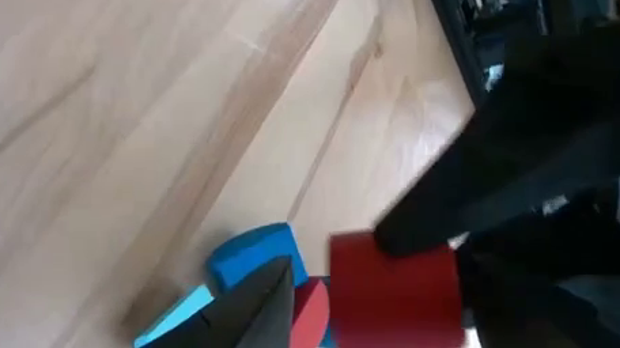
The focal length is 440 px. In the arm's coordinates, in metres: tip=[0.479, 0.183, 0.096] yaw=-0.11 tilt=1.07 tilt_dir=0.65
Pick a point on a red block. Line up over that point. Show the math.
Red block: pixel (394, 294)
Going straight down, the gripper lands at: (375, 270)
Gap right in the image ≈ -0.004 m
Gap up in the image ≈ -0.007 m
Image right, in the arm's axes = (cos(yaw), sin(yaw)) = (cos(-0.11), sin(-0.11)) = (0.994, -0.110)
Image up, in the arm's axes = (-sin(yaw), cos(yaw)) = (0.110, 0.994)
Move = gap right · image right + gap up · image up = -0.004 · (0.994, -0.110) + (-0.007) · (0.110, 0.994) = (-0.005, -0.007) m
Goal = tip + move = (0.479, 0.183) + (-0.005, -0.007) = (0.474, 0.176) m
Length of the move = √((-0.005)² + (-0.007)²) = 0.009 m
Lined up before moving (within 0.02 m)? 0.009 < 0.02, so yes
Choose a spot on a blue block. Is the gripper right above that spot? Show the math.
Blue block: pixel (265, 242)
Going straight down, the gripper lands at: (375, 270)
Gap right in the image ≈ 0.042 m (measured parallel to the ground, though from here the point appears left of the landing spot)
Gap up in the image ≈ 0.023 m
Image right, in the arm's axes = (cos(yaw), sin(yaw)) = (cos(-0.11), sin(-0.11)) = (0.994, -0.110)
Image up, in the arm's axes = (-sin(yaw), cos(yaw)) = (0.110, 0.994)
Move = gap right · image right + gap up · image up = 0.042 · (0.994, -0.110) + 0.023 · (0.110, 0.994) = (0.044, 0.018) m
Goal = tip + move = (0.479, 0.183) + (0.044, 0.018) = (0.523, 0.201) m
Length of the move = √(0.044² + 0.018²) = 0.048 m
Lined up (within 0.02 m)? 0.048 ≥ 0.02, so no
